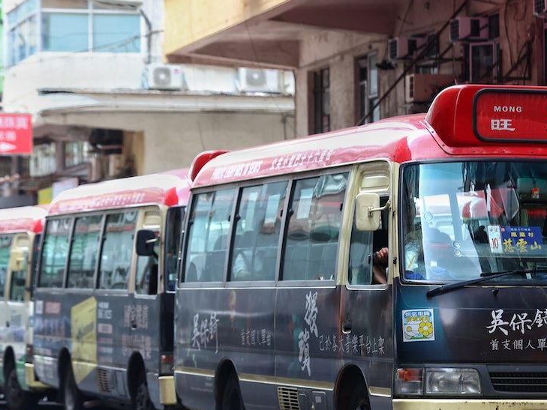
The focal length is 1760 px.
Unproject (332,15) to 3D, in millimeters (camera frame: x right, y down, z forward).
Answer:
(868, -2818, 26139)

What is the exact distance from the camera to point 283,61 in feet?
99.9

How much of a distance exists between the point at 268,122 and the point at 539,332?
2936cm

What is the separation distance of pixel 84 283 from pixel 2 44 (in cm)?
2868

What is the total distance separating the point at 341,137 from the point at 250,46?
16335 mm

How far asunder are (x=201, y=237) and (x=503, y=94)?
499 cm

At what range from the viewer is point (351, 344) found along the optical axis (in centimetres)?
1258

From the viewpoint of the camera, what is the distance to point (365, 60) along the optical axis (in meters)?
27.8

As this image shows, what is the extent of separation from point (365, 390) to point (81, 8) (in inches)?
1207

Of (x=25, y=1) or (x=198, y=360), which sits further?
(x=25, y=1)

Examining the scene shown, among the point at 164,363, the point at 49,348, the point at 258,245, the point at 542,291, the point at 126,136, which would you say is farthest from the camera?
the point at 126,136

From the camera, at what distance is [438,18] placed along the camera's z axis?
24676 mm

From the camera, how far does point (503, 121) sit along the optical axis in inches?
478

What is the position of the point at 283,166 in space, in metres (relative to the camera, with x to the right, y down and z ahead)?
(0.08, -0.31, 14.45)

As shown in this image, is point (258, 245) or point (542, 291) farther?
point (258, 245)

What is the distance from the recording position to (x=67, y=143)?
1848 inches

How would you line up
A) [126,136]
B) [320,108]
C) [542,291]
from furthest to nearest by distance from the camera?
[126,136]
[320,108]
[542,291]

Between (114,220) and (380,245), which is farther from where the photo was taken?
(114,220)

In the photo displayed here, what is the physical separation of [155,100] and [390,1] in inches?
541

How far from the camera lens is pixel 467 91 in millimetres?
12021

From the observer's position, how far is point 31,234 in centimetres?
2464

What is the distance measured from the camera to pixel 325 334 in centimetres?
1314

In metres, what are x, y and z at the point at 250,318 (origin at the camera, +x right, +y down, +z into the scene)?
(-0.20, 0.95, 14.78)
